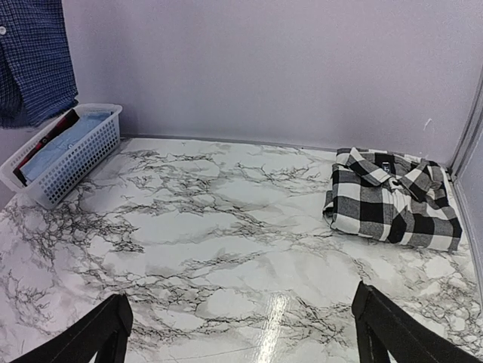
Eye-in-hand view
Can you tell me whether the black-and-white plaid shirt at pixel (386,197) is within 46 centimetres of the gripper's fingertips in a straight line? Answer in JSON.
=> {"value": true}
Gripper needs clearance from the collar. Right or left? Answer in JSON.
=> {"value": "left"}
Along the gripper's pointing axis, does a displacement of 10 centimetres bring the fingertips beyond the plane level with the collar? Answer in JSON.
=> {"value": false}
